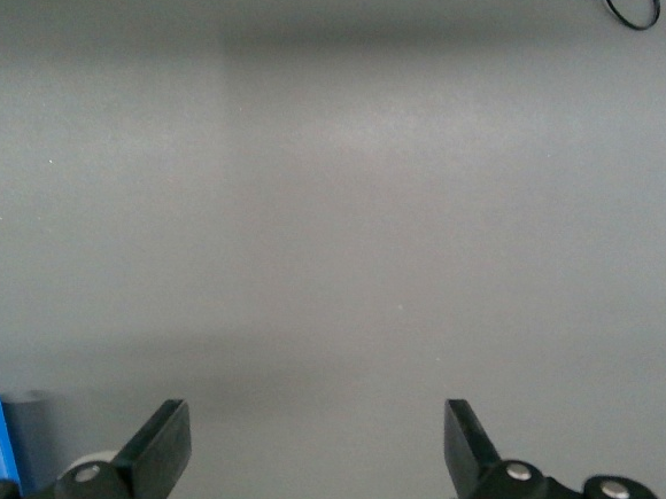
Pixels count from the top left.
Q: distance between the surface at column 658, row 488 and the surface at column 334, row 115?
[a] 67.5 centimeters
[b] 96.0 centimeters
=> a
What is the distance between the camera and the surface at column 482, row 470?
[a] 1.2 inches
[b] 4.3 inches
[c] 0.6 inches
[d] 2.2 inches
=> b
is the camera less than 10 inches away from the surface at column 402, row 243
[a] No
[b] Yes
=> a
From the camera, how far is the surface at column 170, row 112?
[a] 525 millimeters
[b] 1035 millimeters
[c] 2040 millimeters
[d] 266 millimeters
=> a
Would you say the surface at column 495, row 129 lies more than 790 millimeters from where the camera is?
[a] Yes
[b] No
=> b
